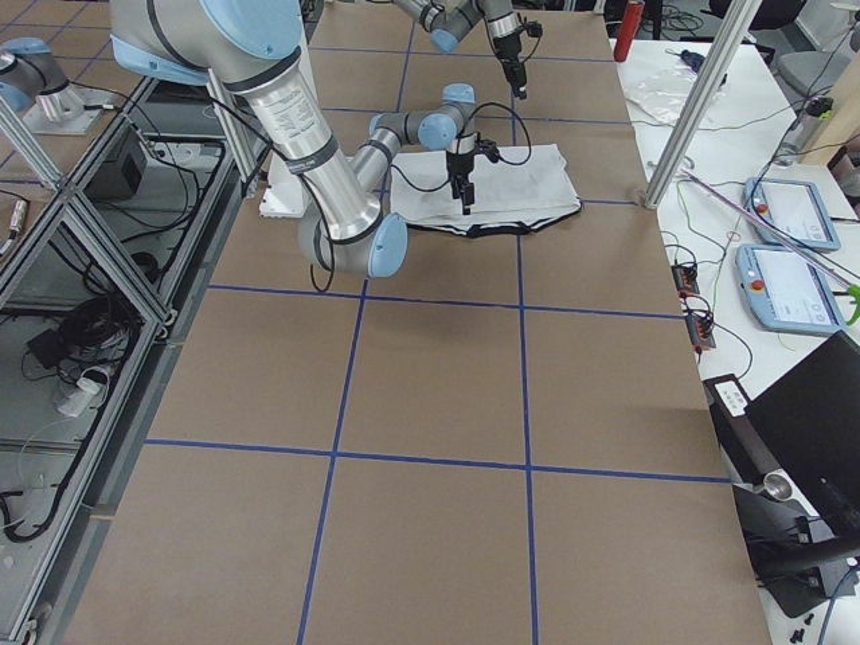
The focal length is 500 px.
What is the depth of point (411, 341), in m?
1.179
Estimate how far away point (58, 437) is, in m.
1.798
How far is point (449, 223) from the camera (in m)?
1.399
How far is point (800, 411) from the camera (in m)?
0.890
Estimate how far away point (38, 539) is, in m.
1.596
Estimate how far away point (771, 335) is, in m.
1.314
